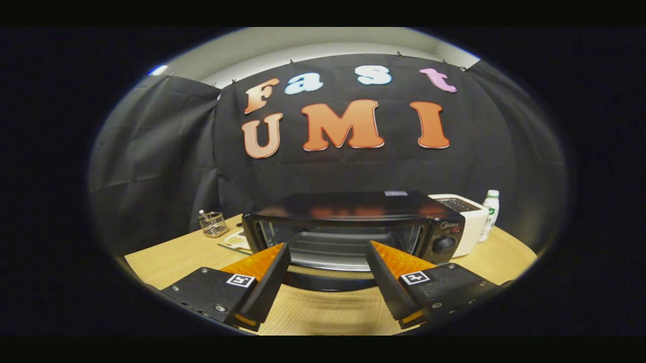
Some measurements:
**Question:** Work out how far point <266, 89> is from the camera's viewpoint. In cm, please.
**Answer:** Maybe 76.4 centimeters.

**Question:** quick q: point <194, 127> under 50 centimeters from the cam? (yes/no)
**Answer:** no

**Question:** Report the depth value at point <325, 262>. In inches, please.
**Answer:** I'd estimate 10.4 inches.

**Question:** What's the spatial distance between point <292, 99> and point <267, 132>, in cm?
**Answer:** 24.8 centimeters

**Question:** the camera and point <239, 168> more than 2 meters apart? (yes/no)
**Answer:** no

